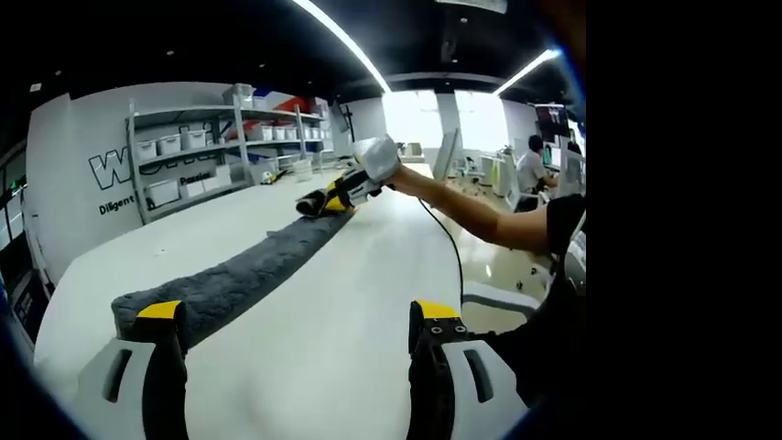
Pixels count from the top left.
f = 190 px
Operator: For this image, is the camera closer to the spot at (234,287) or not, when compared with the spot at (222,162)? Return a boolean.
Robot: true
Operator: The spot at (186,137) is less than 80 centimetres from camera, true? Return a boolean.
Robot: false
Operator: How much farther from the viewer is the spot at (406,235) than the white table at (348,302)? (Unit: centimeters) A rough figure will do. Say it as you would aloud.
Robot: twelve centimetres
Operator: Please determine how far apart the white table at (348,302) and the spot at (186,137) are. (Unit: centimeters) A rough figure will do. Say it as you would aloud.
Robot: two hundred fifty-one centimetres
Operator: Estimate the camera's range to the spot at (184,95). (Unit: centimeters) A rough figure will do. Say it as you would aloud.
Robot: two hundred twenty-three centimetres
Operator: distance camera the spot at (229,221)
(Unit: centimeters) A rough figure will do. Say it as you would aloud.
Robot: fifty-nine centimetres
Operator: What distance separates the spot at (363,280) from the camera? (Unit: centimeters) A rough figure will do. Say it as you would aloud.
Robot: twenty-three centimetres
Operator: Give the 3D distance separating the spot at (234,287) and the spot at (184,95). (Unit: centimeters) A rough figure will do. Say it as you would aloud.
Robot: three hundred thirty-three centimetres
